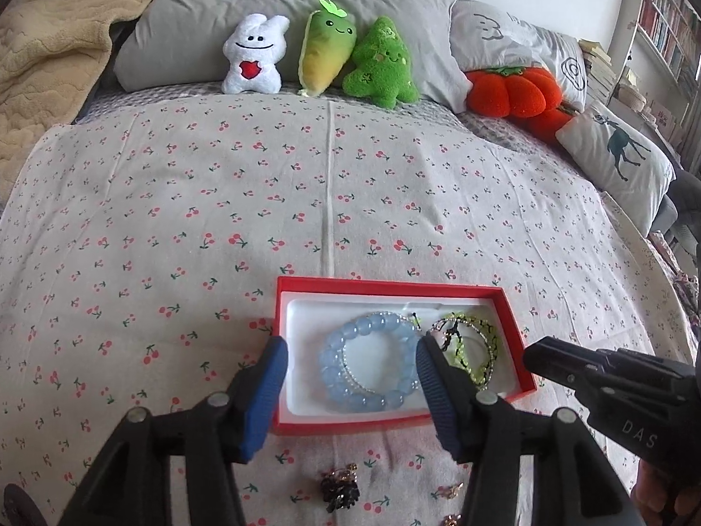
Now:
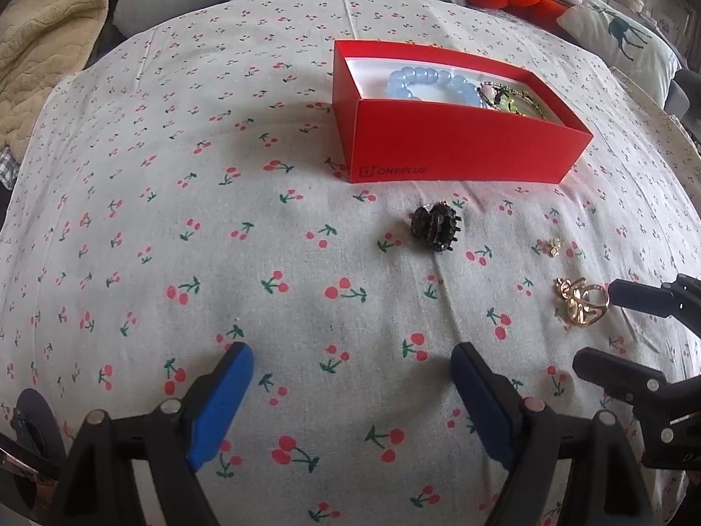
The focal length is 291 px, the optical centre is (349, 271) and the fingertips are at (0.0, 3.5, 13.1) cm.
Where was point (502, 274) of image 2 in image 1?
[392, 519]
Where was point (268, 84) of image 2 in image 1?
[219, 270]
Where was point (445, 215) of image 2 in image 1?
[346, 493]
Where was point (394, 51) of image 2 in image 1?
[345, 288]
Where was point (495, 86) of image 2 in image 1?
[449, 325]
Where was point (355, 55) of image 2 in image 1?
[302, 291]
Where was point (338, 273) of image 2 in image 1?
[257, 514]
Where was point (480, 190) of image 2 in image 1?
[397, 443]
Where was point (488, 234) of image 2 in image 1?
[391, 486]
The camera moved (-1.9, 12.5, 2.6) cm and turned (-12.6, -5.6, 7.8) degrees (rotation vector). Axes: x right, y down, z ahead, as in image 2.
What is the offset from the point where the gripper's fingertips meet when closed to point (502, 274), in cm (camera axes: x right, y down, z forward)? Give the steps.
In image 1: (392, 519)
Lens distortion: too large to triangulate
Depth by eye ~ 14.1 cm
Right of the camera ~ 8.2 cm
Down from the camera ~ 0.2 cm
Offset = (right, down, depth) - fingertips = (8.2, 0.2, 14.1) - (0.0, 3.5, 13.1) = (8.2, -3.3, 1.0) cm
If I closed now, would that point be between the fingertips? no
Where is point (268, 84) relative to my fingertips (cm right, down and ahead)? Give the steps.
In image 1: (219, 270)
Lens distortion: too large to triangulate
Depth by eye ~ 21.0 cm
Right of the camera ~ -7.2 cm
Down from the camera ~ -16.5 cm
Offset = (right, down, depth) - fingertips = (-7.2, -16.5, 21.0) - (0.0, 3.5, 13.1) = (-7.2, -20.0, 7.9) cm
If I closed now, would that point be between the fingertips? no
